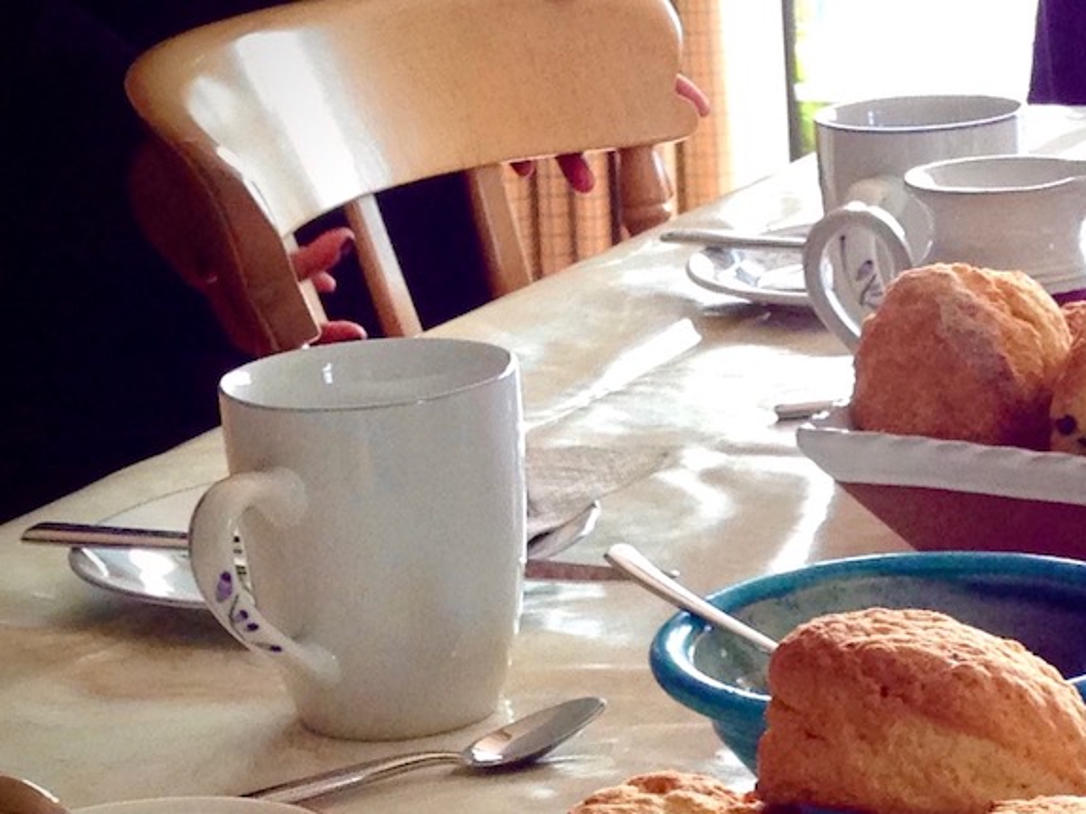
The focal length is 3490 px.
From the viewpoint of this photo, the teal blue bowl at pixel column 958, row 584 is 976 millimeters away.
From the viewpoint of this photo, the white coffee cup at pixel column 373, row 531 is 980 millimeters away.
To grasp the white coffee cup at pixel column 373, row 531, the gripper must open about 94 millimeters.
